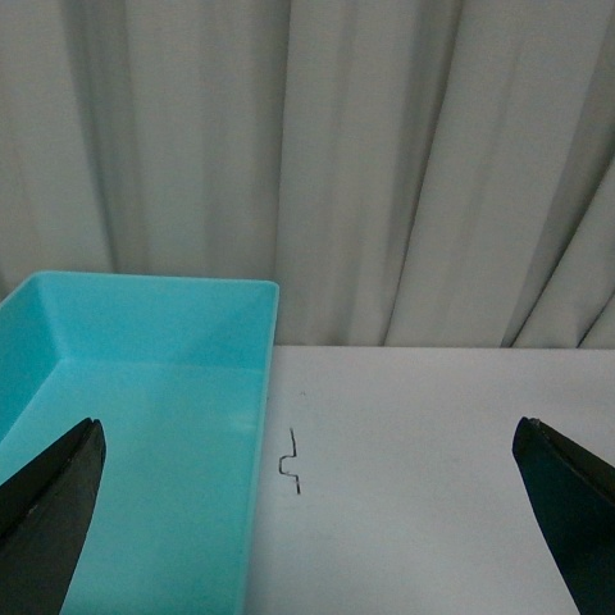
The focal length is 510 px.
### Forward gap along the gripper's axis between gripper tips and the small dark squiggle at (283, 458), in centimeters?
24.4

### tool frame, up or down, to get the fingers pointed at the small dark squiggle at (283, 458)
down

